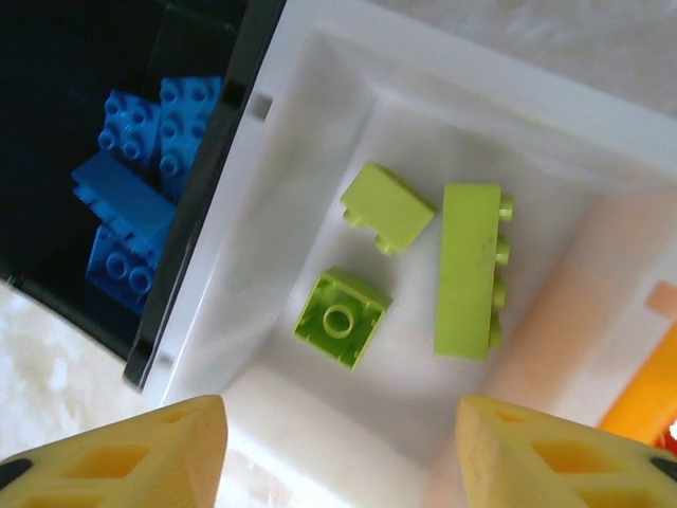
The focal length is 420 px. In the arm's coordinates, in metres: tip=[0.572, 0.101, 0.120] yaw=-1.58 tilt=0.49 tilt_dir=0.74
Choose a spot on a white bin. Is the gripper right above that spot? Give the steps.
White bin: at (444, 64)
Going straight down, the gripper lands at: (416, 316)
Gap right in the image ≈ 0.018 m
Gap up in the image ≈ 0.082 m
Image right, in the arm's axes = (cos(yaw), sin(yaw)) = (cos(-1.58), sin(-1.58)) = (-0.009, -1.000)
Image up, in the arm's axes = (-sin(yaw), cos(yaw)) = (1.000, -0.009)
Move = gap right × image right + gap up × image up = 0.018 × (-0.009, -1.000) + 0.082 × (1.000, -0.009) = (0.082, -0.019) m
Target = tip + move = (0.572, 0.101) + (0.082, -0.019) = (0.654, 0.082) m
Distance to move = √(0.082² + (-0.019)²) = 0.084 m
Lined up (within 0.02 m)? 0.084 ≥ 0.02, so no
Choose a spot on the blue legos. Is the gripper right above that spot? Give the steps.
Blue legos: at (138, 191)
Going straight down, the gripper lands at: (416, 316)
Gap right in the image ≈ -0.119 m
Gap up in the image ≈ 0.057 m
Image right, in the arm's axes = (cos(yaw), sin(yaw)) = (cos(-1.58), sin(-1.58)) = (-0.009, -1.000)
Image up, in the arm's axes = (-sin(yaw), cos(yaw)) = (1.000, -0.009)
Move = gap right × image right + gap up × image up = -0.119 × (-0.009, -1.000) + 0.057 × (1.000, -0.009) = (0.058, 0.118) m
Target = tip + move = (0.572, 0.101) + (0.058, 0.118) = (0.630, 0.219) m
Distance to move = √(0.058² + 0.118²) = 0.131 m
Lined up (within 0.02 m)? 0.131 ≥ 0.02, so no
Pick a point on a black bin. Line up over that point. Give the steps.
Black bin: at (203, 175)
Going straight down, the gripper lands at: (416, 316)
Gap right in the image ≈ -0.053 m
Gap up in the image ≈ 0.058 m
Image right, in the arm's axes = (cos(yaw), sin(yaw)) = (cos(-1.58), sin(-1.58)) = (-0.009, -1.000)
Image up, in the arm's axes = (-sin(yaw), cos(yaw)) = (1.000, -0.009)
Move = gap right × image right + gap up × image up = -0.053 × (-0.009, -1.000) + 0.058 × (1.000, -0.009) = (0.058, 0.052) m
Target = tip + move = (0.572, 0.101) + (0.058, 0.052) = (0.630, 0.153) m
Distance to move = √(0.058² + 0.052²) = 0.078 m
Already lined up (within 0.02 m)? 0.078 ≥ 0.02, so no
